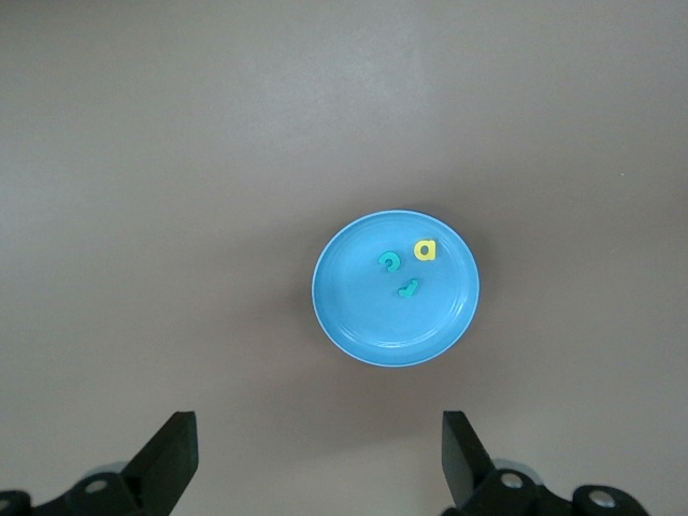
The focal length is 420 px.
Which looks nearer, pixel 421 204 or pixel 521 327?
pixel 421 204

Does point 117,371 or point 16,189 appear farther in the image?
point 117,371

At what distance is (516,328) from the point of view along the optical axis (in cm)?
52.6

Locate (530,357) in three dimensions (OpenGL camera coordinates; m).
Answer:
(0.237, -0.123, -0.537)

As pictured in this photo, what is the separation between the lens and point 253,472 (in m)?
0.595

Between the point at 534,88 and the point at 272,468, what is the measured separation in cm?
59.2

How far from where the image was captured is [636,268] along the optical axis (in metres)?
0.501

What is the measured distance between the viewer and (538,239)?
494 mm

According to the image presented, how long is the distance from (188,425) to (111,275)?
1.465 ft

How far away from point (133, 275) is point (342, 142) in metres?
0.305

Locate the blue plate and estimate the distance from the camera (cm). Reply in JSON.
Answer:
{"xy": [361, 318], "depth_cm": 52.1}

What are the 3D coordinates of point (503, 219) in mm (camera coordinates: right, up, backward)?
(184, 50, -489)

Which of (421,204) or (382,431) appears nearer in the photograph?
(421,204)

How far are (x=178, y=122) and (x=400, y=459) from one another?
52.2 centimetres

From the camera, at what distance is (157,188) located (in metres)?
0.486

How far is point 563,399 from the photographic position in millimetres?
552

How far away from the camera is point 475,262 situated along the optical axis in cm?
47.8

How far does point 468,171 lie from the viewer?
47.4 cm
